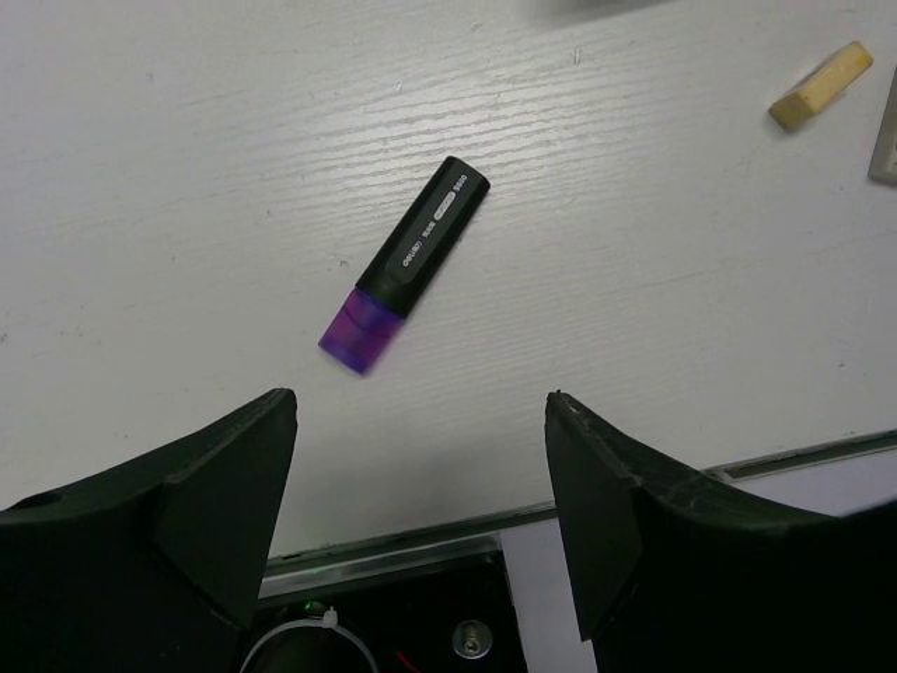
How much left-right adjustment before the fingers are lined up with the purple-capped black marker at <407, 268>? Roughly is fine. left: 0.01 metres
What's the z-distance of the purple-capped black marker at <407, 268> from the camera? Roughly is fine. 0.24 metres
